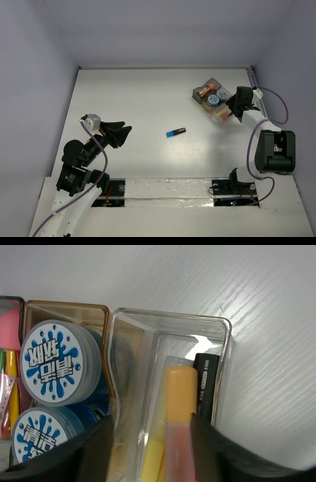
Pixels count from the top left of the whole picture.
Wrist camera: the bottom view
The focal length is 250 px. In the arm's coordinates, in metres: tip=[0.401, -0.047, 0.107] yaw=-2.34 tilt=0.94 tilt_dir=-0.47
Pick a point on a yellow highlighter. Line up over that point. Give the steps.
Yellow highlighter: at (153, 464)
Where the gripper would land: (174, 414)
Offset right in the image ≈ -0.025 m
Offset up in the image ≈ -0.043 m
Image right, in the arm's axes = (cos(yaw), sin(yaw)) = (cos(-2.34), sin(-2.34)) = (-0.696, -0.718)
Image up, in the arm's axes = (-sin(yaw), cos(yaw)) = (0.718, -0.696)
Move = offset right * image right + offset up * image up = -0.025 * (-0.696, -0.718) + (-0.043) * (0.718, -0.696) = (-0.013, 0.048) m
Goal = tip + move = (0.401, -0.047) + (-0.013, 0.048) = (0.388, 0.001) m
Length of the move = sqrt((-0.013)^2 + 0.048^2) = 0.050 m
Lined up already (within 0.02 m)? 0.050 >= 0.02, so no
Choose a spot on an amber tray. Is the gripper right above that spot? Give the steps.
Amber tray: at (71, 305)
Where the gripper would land: (174, 414)
Offset right in the image ≈ -0.064 m
Offset up in the image ≈ 0.080 m
Image right, in the arm's axes = (cos(yaw), sin(yaw)) = (cos(-2.34), sin(-2.34)) = (-0.696, -0.718)
Image up, in the arm's axes = (-sin(yaw), cos(yaw)) = (0.718, -0.696)
Move = offset right * image right + offset up * image up = -0.064 * (-0.696, -0.718) + 0.080 * (0.718, -0.696) = (0.102, -0.010) m
Goal = tip + move = (0.401, -0.047) + (0.102, -0.010) = (0.503, -0.057) m
Length of the move = sqrt(0.102^2 + (-0.010)^2) = 0.102 m
Lined up (within 0.02 m)? 0.102 >= 0.02, so no
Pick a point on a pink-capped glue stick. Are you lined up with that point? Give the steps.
Pink-capped glue stick: at (4, 361)
Where the gripper would land: (174, 414)
Offset right in the image ≈ -0.170 m
Offset up in the image ≈ 0.048 m
Image right, in the arm's axes = (cos(yaw), sin(yaw)) = (cos(-2.34), sin(-2.34)) = (-0.696, -0.718)
Image up, in the arm's axes = (-sin(yaw), cos(yaw)) = (0.718, -0.696)
Move = offset right * image right + offset up * image up = -0.170 * (-0.696, -0.718) + 0.048 * (0.718, -0.696) = (0.153, 0.089) m
Goal = tip + move = (0.401, -0.047) + (0.153, 0.089) = (0.554, 0.042) m
Length of the move = sqrt(0.153^2 + 0.089^2) = 0.177 m
Lined up (within 0.02 m)? 0.177 >= 0.02, so no
